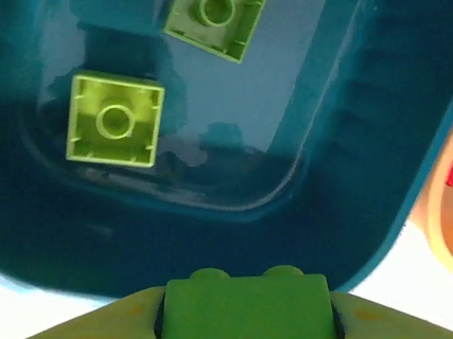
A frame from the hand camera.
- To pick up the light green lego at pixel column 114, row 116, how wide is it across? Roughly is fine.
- Just about 3cm.
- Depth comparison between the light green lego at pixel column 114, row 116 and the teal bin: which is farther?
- That's the teal bin.
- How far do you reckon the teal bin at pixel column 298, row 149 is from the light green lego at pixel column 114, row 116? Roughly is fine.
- 9cm
